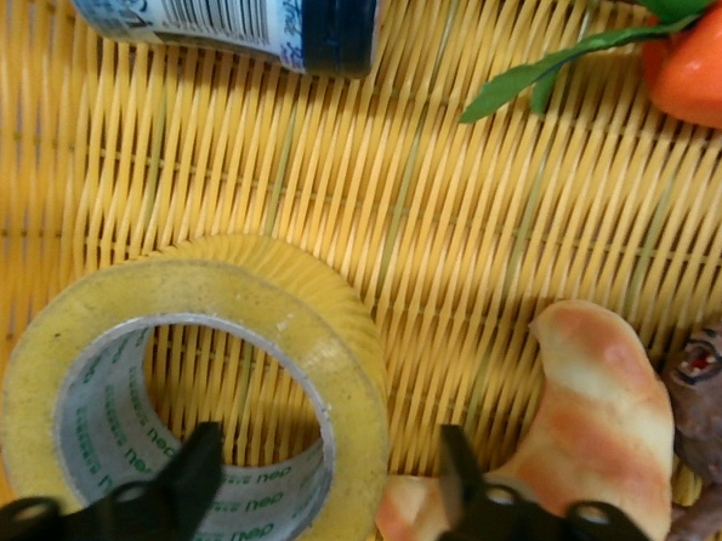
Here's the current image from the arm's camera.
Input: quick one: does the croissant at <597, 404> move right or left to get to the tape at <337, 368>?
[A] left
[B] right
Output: [A]
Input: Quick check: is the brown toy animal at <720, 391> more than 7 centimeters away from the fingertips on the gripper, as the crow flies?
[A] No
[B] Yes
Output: [B]
